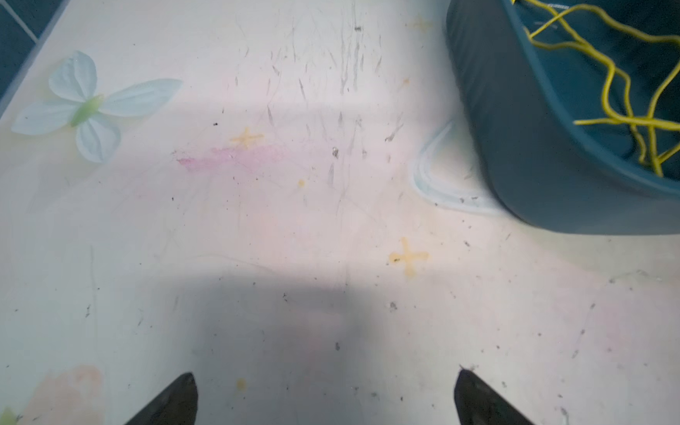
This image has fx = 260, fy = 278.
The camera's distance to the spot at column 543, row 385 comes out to 13.6 centimetres.
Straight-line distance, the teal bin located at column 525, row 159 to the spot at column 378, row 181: 8.1 centimetres.
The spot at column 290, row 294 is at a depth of 14.5 centimetres.
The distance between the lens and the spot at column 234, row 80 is 21.7 centimetres.
